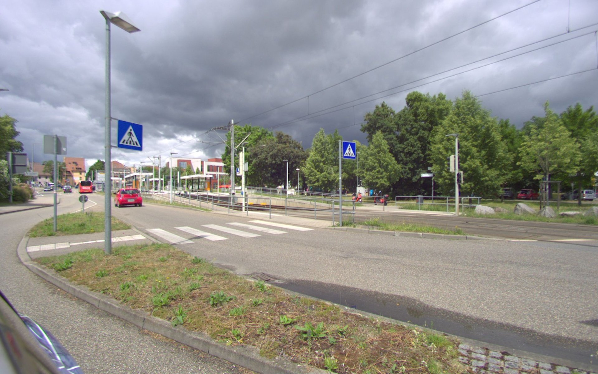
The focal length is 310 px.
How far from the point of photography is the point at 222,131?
29684mm

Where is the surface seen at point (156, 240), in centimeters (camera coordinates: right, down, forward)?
(-405, 155, 913)

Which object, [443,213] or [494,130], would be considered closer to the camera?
[443,213]

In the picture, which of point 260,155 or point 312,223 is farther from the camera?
point 260,155

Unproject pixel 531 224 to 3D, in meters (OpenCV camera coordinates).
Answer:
(9.19, 1.46, 12.04)

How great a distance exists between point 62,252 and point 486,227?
42.4ft

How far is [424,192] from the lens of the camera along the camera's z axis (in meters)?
38.8

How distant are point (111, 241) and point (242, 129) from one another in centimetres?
5199

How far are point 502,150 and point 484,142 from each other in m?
1.93

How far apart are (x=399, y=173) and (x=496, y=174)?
9.72 m

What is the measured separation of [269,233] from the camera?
10.2 meters

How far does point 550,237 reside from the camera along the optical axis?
8.49 meters

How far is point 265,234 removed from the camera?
998 cm

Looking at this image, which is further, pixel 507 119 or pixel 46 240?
pixel 507 119

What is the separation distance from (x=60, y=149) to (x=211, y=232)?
5610 millimetres

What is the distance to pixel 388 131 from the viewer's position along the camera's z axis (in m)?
36.2

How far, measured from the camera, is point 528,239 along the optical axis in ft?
27.2

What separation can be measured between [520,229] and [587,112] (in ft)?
84.5

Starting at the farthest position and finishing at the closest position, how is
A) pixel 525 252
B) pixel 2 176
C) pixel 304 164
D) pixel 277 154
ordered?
pixel 304 164 → pixel 277 154 → pixel 2 176 → pixel 525 252

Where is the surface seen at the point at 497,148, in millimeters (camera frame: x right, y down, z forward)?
(15802, -2816, 24122)

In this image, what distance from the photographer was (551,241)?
26.6 feet

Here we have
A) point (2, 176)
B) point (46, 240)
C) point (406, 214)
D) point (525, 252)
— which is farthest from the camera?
point (2, 176)

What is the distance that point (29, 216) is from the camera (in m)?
19.2
